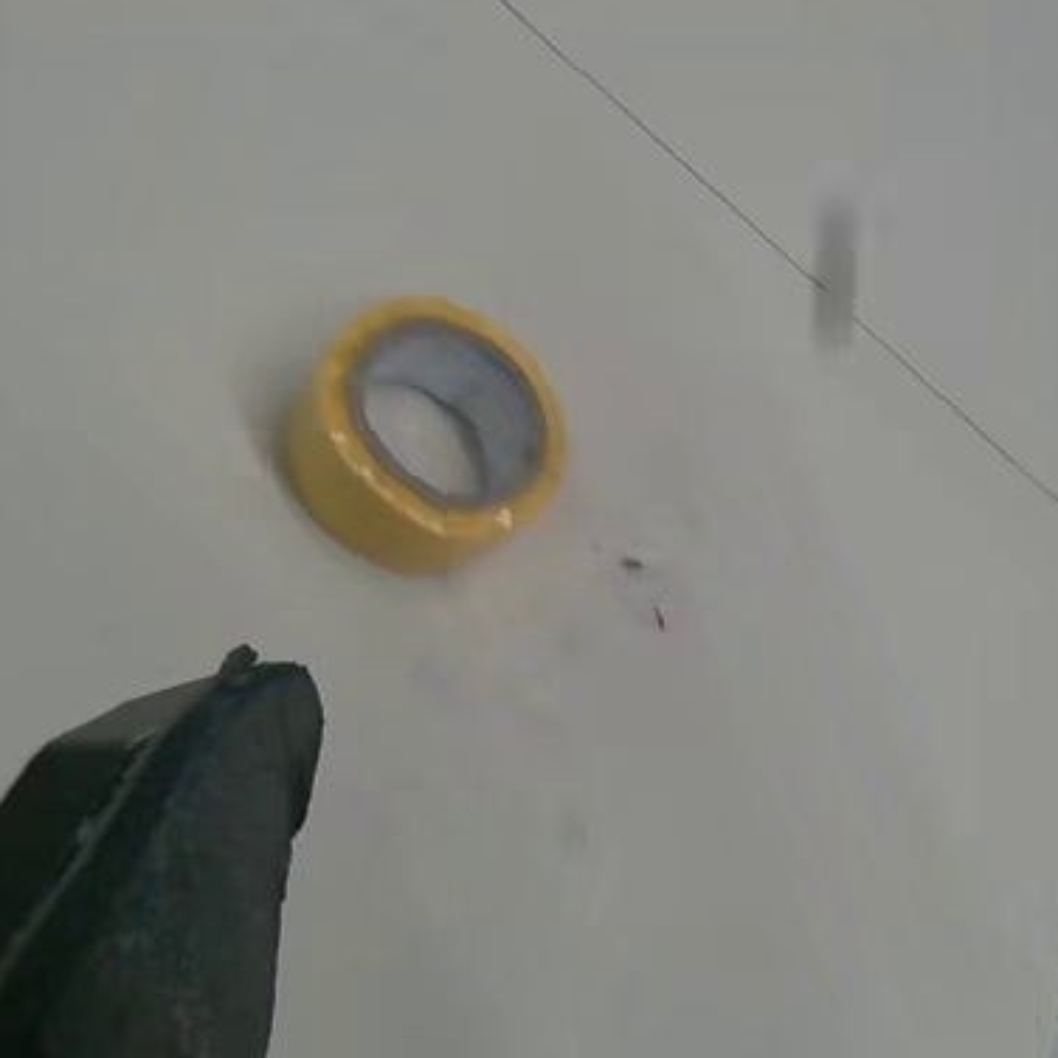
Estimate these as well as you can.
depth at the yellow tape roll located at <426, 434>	195 millimeters
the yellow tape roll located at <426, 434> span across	43 millimeters
